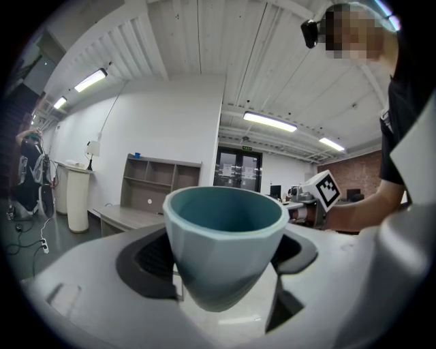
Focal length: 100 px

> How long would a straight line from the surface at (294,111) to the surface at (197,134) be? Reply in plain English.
2.26 m
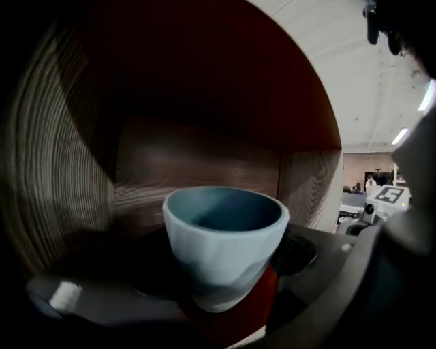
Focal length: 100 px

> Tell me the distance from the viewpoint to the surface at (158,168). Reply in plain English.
About 0.11 m from the camera.
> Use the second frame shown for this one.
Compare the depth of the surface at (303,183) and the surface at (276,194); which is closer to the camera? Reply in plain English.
Should be the surface at (303,183).
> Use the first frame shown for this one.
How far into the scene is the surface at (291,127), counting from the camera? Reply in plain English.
1.78 m, roughly.
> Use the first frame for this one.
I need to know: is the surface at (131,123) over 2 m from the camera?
no
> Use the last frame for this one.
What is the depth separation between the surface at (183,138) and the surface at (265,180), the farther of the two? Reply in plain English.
I'd say 0.08 m.
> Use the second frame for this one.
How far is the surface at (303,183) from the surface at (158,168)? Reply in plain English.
Best guess: 0.25 m.
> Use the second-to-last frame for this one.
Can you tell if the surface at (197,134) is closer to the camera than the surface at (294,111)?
yes
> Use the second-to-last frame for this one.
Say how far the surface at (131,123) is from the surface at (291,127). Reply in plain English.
Roughly 2.87 m in a straight line.
